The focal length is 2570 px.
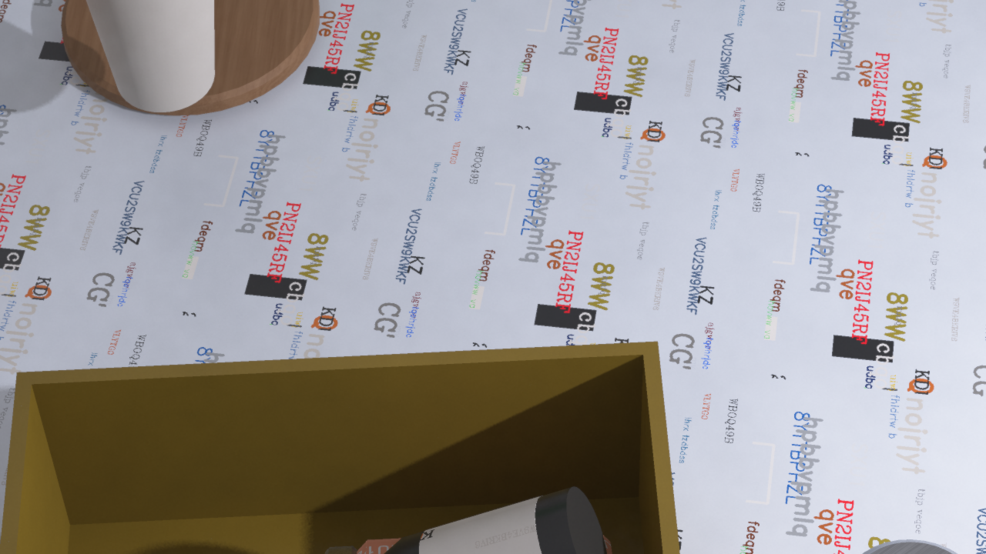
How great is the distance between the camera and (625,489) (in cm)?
128.3

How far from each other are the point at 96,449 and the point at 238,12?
0.355 m

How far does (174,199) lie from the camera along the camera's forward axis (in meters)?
1.426

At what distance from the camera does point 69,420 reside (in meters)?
1.219

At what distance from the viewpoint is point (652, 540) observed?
119.3 centimetres

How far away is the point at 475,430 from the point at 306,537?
0.108 metres

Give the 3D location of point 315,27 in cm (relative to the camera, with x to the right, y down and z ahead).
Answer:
(-10.3, -14.5, 149.4)

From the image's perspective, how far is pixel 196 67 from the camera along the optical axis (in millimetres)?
1376

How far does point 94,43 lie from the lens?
1486 mm

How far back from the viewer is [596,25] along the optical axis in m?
1.504

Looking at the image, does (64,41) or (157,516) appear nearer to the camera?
(157,516)

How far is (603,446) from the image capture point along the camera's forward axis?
1.253 m

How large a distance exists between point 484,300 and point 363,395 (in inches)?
6.96

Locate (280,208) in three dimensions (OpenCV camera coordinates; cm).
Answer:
(-11.7, -3.8, 142.0)

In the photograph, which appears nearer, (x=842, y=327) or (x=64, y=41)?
(x=842, y=327)

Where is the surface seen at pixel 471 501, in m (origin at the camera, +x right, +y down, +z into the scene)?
(-0.011, 0.112, 1.285)

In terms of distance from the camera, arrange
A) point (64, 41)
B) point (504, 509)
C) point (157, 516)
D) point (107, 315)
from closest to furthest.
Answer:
point (504, 509) < point (157, 516) < point (107, 315) < point (64, 41)

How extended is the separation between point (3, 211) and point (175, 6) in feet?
0.586

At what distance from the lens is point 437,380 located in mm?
1207

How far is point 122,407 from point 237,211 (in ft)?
0.760

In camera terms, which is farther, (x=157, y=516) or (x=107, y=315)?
(x=107, y=315)

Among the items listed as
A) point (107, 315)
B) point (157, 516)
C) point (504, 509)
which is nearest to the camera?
point (504, 509)

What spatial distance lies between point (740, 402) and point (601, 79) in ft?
0.792
